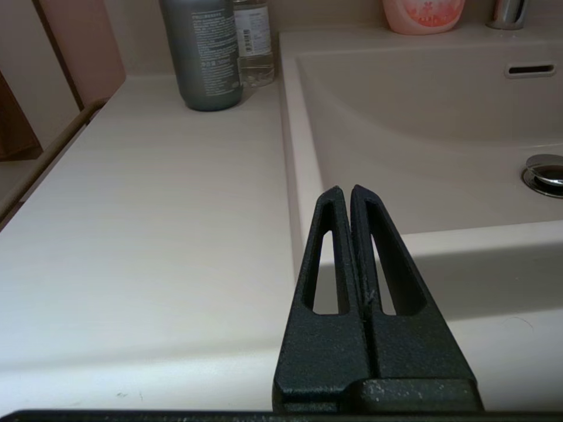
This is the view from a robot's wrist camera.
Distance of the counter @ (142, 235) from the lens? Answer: 28.9 centimetres.
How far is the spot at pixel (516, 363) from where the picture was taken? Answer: 18.6 centimetres.
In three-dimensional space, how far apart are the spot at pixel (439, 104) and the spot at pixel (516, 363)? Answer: 35.0 centimetres.
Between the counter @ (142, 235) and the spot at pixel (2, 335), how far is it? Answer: 9.9 centimetres.
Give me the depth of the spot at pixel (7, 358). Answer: 21.7 centimetres.
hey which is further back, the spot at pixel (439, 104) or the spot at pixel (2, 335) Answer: The spot at pixel (439, 104).
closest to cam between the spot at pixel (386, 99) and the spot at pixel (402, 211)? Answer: The spot at pixel (402, 211).
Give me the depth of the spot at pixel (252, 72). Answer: 48.9 centimetres.
